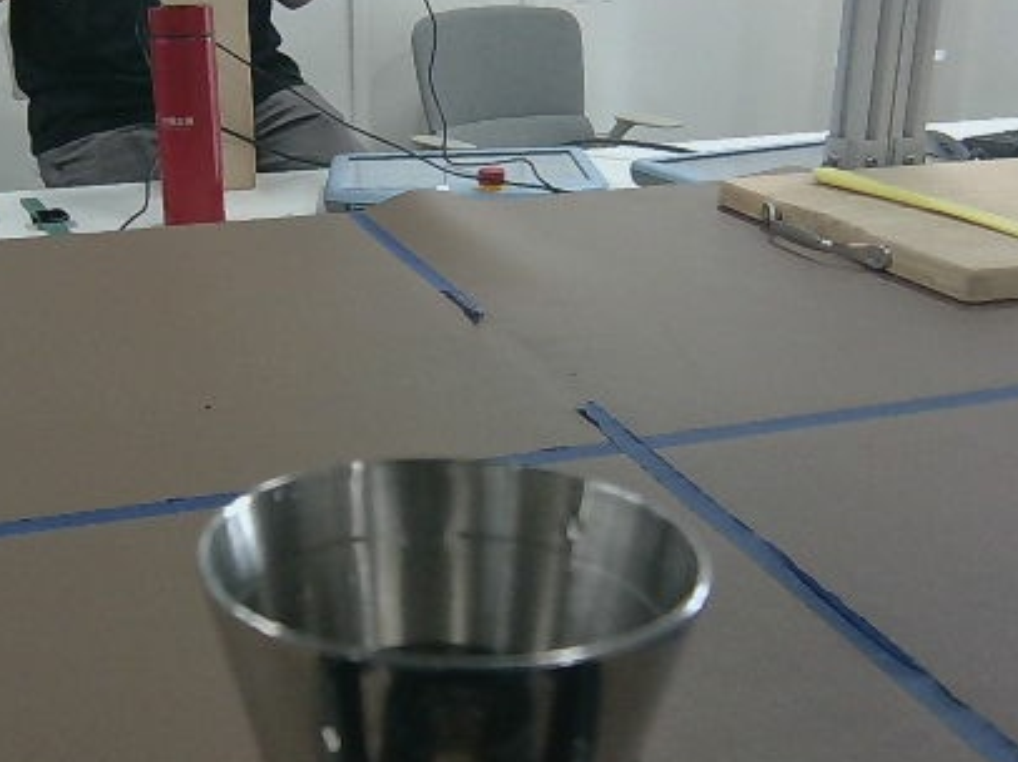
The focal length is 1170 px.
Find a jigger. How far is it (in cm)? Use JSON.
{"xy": [450, 635], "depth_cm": 18.2}
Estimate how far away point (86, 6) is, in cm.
164.3
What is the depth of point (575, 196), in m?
0.811
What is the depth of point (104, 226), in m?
1.219
